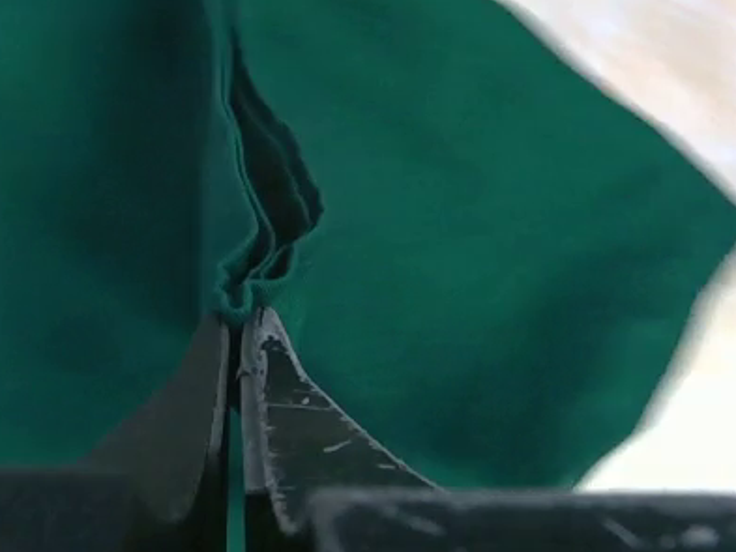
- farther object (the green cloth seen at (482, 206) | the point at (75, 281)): green cloth seen at (482, 206)
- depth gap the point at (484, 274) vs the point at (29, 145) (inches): 2
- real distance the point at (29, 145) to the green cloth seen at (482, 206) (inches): 8
